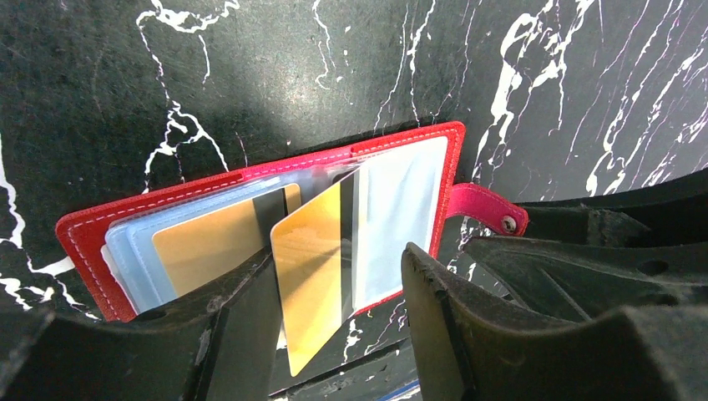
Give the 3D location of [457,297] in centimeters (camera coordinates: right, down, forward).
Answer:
(2.6, 2.2, 8.6)

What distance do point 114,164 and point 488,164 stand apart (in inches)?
7.00

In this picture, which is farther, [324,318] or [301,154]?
[324,318]

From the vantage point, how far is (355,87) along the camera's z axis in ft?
0.446

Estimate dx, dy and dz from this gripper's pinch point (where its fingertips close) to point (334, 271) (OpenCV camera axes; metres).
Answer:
(-0.003, 0.012, 0.010)

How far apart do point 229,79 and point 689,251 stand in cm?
17.8

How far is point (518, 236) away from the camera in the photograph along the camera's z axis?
0.190m

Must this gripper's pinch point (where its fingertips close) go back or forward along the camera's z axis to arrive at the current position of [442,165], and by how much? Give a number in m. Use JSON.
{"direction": "forward", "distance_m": 0.023}

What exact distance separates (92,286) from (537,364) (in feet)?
0.431

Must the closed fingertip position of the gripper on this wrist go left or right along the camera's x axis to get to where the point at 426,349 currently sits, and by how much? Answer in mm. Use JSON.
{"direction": "right", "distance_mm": 25}

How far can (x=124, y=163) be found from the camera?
110 mm

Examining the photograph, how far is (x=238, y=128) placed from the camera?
122 millimetres

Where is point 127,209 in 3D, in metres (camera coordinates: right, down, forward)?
(-0.069, 0.002, 0.112)

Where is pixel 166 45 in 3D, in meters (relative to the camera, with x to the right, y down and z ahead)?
(-0.050, -0.044, 0.100)

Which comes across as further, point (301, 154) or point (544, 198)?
point (544, 198)

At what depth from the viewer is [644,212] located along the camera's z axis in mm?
169

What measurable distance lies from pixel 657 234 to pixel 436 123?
4.73 inches

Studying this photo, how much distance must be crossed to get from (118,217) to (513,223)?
176 millimetres

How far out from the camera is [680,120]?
0.311m

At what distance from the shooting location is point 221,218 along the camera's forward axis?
0.410 ft

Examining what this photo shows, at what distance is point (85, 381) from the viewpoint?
1.62 inches

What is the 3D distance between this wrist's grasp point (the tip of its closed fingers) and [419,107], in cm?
6.9

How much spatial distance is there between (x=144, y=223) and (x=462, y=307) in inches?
3.78

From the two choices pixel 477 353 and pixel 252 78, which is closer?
pixel 477 353

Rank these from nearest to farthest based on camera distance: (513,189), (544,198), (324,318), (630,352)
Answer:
(630,352) < (324,318) < (513,189) < (544,198)

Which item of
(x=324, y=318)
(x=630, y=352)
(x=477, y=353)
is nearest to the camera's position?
(x=630, y=352)

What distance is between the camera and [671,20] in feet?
0.722
